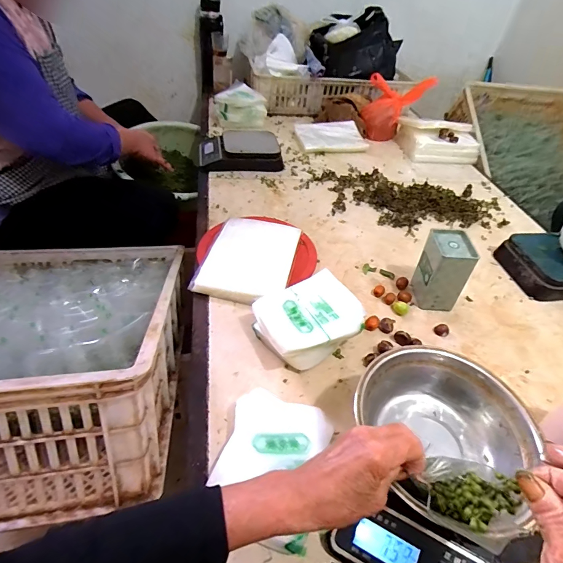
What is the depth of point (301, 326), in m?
0.515
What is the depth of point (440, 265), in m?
0.590
